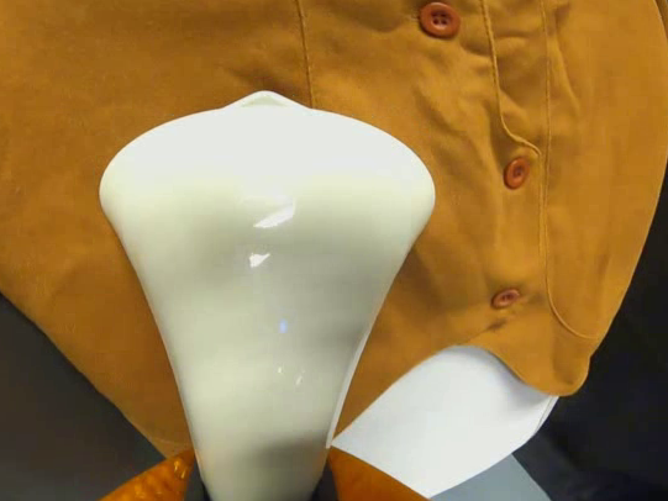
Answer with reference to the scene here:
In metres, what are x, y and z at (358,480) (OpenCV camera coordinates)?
(0.011, 0.081, 0.107)

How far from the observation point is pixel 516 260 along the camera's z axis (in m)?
0.193

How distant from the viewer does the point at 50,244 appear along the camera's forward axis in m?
0.123

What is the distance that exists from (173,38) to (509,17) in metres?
0.137

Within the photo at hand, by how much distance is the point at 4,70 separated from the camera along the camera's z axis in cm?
9.3

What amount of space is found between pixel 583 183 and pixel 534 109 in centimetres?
6.1

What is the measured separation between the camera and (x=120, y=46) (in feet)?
0.343

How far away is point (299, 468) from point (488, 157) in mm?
154

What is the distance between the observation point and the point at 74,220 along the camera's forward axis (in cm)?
12.3

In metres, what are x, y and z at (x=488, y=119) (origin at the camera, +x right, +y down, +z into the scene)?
(0.067, -0.064, 0.155)

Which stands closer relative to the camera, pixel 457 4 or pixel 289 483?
pixel 289 483

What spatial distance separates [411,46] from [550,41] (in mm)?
83

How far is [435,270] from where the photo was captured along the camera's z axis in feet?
0.585

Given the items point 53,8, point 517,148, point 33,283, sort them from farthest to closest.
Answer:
point 517,148, point 33,283, point 53,8

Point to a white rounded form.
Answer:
(451, 414)

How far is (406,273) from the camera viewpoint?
17.3 centimetres

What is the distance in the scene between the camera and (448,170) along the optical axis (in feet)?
0.513

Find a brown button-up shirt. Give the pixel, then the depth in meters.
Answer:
[156,42], 0.108 meters

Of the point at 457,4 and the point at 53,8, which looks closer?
the point at 53,8

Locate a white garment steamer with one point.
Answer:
(266,312)
